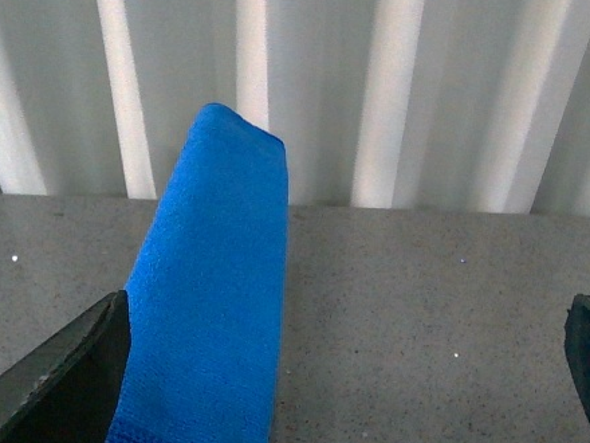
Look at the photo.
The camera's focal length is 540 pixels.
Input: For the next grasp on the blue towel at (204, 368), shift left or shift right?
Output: left
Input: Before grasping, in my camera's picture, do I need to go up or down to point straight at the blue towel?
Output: down
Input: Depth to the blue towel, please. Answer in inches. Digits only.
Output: 10.5
